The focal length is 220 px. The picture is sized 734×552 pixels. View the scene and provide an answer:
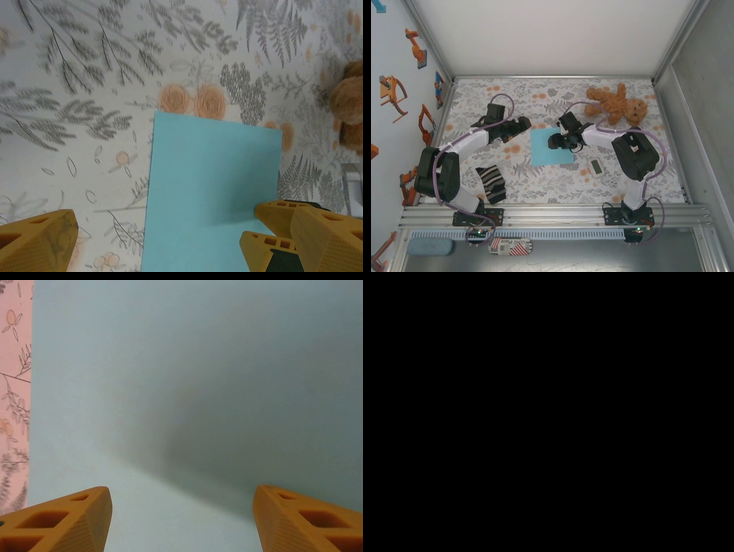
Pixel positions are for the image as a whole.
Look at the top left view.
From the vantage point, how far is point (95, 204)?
0.156 meters

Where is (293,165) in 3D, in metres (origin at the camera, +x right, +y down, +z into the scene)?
(0.163, 0.042, 0.318)

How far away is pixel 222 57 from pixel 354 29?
38.0 centimetres

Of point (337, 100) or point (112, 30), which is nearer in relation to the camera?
point (112, 30)

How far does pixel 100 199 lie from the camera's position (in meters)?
0.158

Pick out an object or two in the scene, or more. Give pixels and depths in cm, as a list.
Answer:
- sheet (209, 176): 22.1 cm

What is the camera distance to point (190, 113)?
0.658ft

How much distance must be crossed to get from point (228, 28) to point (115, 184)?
18.2 centimetres

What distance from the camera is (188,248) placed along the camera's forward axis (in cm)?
21.0

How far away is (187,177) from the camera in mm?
203

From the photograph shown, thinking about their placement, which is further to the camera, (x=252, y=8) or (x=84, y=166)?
(x=252, y=8)

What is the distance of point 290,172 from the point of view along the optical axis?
31.5 centimetres

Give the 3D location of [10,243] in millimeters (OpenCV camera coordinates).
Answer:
(-50, 32, 66)

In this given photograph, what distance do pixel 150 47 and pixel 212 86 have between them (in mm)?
72

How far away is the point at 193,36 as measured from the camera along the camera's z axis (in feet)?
0.647

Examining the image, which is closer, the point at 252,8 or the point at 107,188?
the point at 107,188

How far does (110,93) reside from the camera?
6.19 inches
